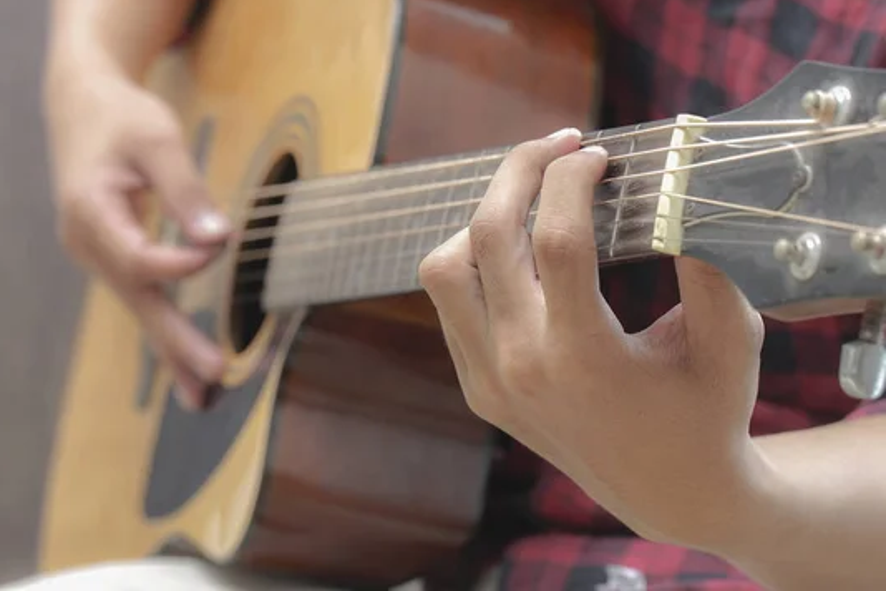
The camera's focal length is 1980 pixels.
As far as I can tell, the guitar soundhole at <258, 254> is 0.926 metres from the camera.
The distance from the camera to the fret wire at <623, 195> comes out to 0.622 metres.
Of the surface at <515, 288> and the guitar neck at <430, 213>, the camera is farther from the guitar neck at <430, 213>.
The segment joining the fret wire at <623, 195> and the guitar neck at <430, 213> has a length of 0.125 metres.
From where the picture was taken, the surface at <272, 128> is about 0.963 metres away.
The range from the camera to the surface at <563, 163> is 0.623 metres.
The camera sees the surface at <243, 256> at a depth of 0.946 metres.
The segment joining the guitar soundhole at <258, 254> and the surface at <243, 256> has a length of 0.022 metres.
